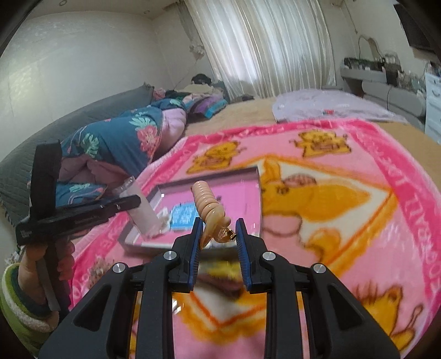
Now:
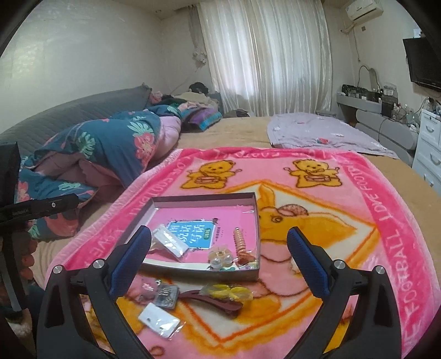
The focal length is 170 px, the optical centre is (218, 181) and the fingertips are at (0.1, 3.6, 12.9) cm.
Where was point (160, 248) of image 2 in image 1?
[164, 232]
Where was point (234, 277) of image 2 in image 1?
[235, 254]
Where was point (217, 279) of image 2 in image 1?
[218, 257]
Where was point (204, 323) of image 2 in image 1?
[202, 305]
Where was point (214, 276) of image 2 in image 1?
[214, 254]
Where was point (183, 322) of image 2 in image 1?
[181, 305]
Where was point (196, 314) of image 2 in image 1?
[195, 296]
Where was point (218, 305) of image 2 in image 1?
[217, 286]
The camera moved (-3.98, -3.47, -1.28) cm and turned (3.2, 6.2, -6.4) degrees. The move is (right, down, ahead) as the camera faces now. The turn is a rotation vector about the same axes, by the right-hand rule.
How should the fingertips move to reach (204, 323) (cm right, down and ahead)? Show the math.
Match in image 1: (202, 305)
Lens distortion: too large to triangulate
Depth ≈ 18.9 cm
Right of the camera ≈ -2.2 cm
Down from the camera ≈ 21.5 cm
Offset = (right, down, depth) − fingertips = (-2.2, 21.5, 18.9) − (0.1, 3.6, 12.9) = (-2.3, 17.9, 6.0) cm
Between the fingers? no
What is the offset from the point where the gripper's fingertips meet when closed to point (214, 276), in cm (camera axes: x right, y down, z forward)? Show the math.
Match in image 1: (214, 254)
Lens distortion: noticeable, but triangulation still works here
Corrected for the turn = (214, 254) rotated by (-3.2, -6.2, 6.4) degrees = (186, 264)
Disparity in x = 186 − 214 = -28 px
Pixels from centre = 186 − 218 = -32 px
Depth = (focal length × move right − pixels from centre × move ahead) / disparity = (170 × (-3.98) − (-32) × (-1.28)) / (-28) = (-676.6 − 40.96) / (-28) = -717.56 / (-28) = 25.6 cm
Right of the camera ≈ -0.8 cm
Down from the camera ≈ 16.2 cm
Offset = (right, down, depth) − fingertips = (-0.8, 16.2, 25.6) − (0.1, 3.6, 12.9) = (-0.9, 12.6, 12.7) cm
Between the fingers? no
